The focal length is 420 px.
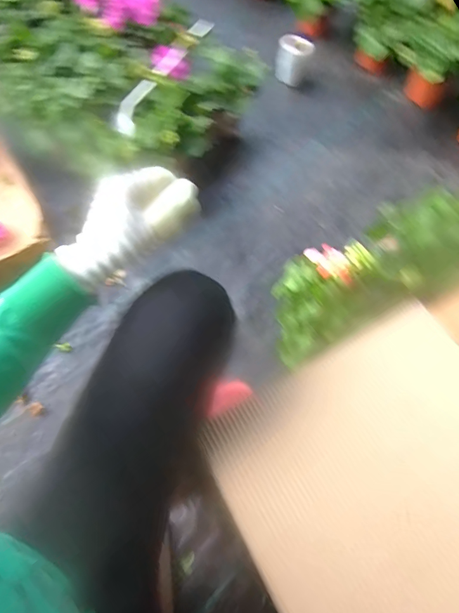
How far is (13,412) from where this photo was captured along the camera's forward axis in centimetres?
85.2

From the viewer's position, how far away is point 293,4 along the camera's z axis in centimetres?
126.1

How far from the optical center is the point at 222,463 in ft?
1.655

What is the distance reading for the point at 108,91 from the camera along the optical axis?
1.009 meters

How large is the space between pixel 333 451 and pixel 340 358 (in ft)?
0.365

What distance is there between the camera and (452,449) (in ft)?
1.548

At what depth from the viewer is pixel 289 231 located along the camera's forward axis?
103.1 cm

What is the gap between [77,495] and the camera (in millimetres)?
465

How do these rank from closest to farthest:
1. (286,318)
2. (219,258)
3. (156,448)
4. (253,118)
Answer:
(156,448), (286,318), (219,258), (253,118)

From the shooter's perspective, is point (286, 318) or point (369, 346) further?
point (286, 318)

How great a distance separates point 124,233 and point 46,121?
2.642ft

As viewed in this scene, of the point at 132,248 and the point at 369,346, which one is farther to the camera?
the point at 369,346

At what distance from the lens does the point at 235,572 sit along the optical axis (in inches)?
29.60

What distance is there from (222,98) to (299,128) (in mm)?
258

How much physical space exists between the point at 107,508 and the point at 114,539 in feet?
0.105

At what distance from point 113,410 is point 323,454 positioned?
249 mm

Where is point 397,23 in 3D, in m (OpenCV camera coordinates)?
(0.450, -0.757, 1.133)

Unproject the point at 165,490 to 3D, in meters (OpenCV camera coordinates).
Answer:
(-0.074, 0.213, 0.489)

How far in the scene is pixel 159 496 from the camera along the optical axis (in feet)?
1.595

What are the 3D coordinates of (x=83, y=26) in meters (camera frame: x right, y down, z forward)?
(-0.373, -0.712, 1.081)

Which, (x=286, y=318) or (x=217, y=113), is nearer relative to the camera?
(x=286, y=318)

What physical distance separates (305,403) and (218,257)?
0.549 metres

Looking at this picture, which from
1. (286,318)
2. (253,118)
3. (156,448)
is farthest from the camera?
(253,118)
